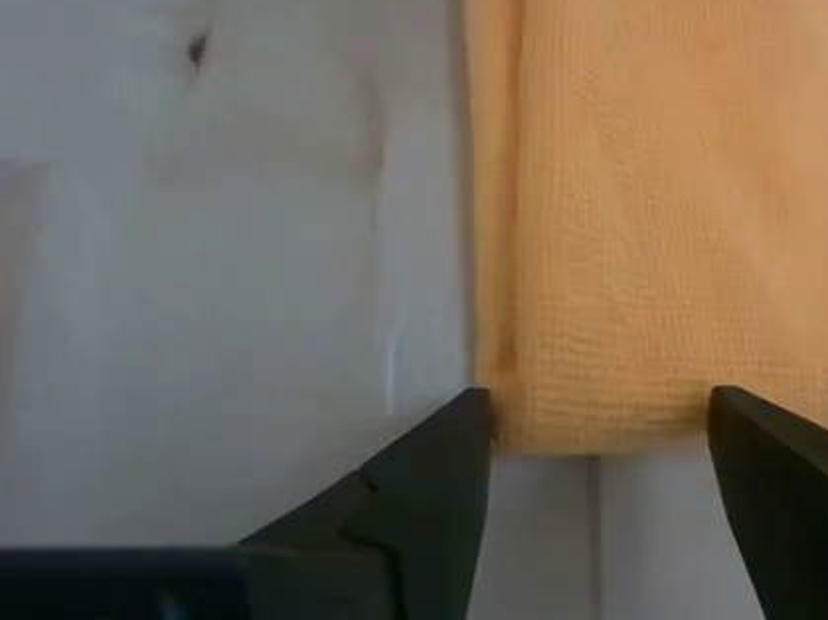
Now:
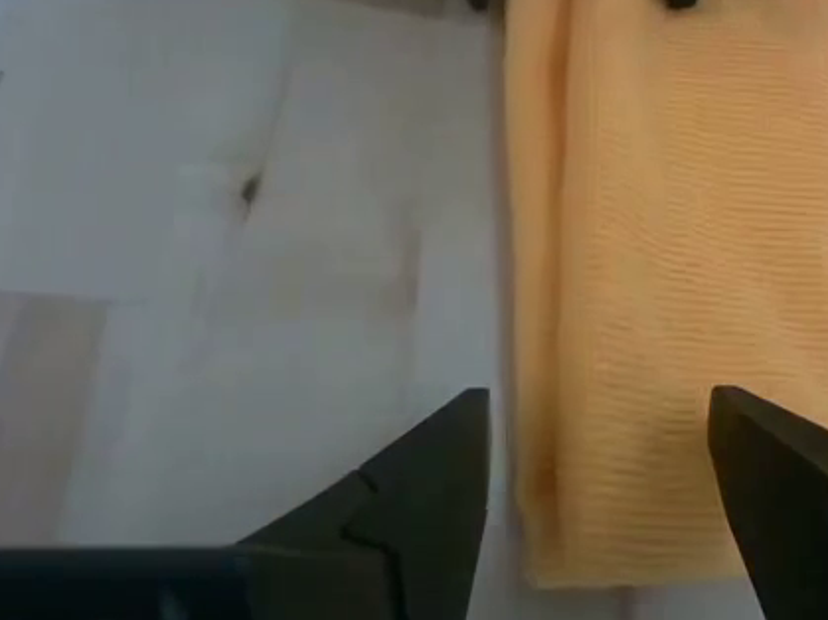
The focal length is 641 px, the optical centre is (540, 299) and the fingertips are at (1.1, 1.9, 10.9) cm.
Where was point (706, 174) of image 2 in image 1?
[671, 60]
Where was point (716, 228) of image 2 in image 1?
[680, 115]
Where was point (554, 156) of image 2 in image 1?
[517, 33]
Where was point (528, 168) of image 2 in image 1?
[491, 43]
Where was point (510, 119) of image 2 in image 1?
out of view
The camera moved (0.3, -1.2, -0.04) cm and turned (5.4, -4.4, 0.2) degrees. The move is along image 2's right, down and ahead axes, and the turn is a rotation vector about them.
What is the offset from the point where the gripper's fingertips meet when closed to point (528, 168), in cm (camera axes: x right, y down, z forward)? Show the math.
In image 1: (491, 43)
Lens distortion: small
With the camera's turn undone = (491, 43) rotated by (-5.4, 4.4, -0.2) degrees = (540, 111)
Disparity in y = 111 - 168 = -57 px
Pixels from centre = 111 - 299 = -188 px
Depth = (focal length * move down - pixels from centre * move ahead) / disparity = (641 * (-1.2) - (-188) * (-0.04)) / (-57) = (-769.2 - 7.52) / (-57) = -776.72 / (-57) = 13.6 cm
Right of the camera = (x - centre x) * depth / focal length = (528 - 540) * 13.6 / 641 = -0.3 cm
Down from the camera = (y - centre y) * depth / focal length = (168 - 299) * 13.6 / 641 = -2.8 cm
From the fingertips = (right, down, depth) - fingertips = (-0.3, -2.8, 13.6) - (1.1, 1.9, 10.9) = (-1.4, -4.7, 2.7) cm
If I closed now, would that point be between the fingertips? no
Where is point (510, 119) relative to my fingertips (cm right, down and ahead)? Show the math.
In image 1: out of view, so can't triangulate
Estimated depth: about 13.5 cm
Right of the camera = (x - centre x) * depth / focal length = (510 - 540) * 13.5 / 641 = -0.6 cm
Down from the camera = (y - centre y) * depth / focal length = (119 - 299) * 13.5 / 641 = -3.8 cm
From the fingertips = (right, down, depth) - fingertips = (-0.6, -3.8, 13.5) - (1.1, 1.9, 10.9) = (-1.7, -5.7, 2.6) cm
If I closed now, would that point be between the fingertips? no
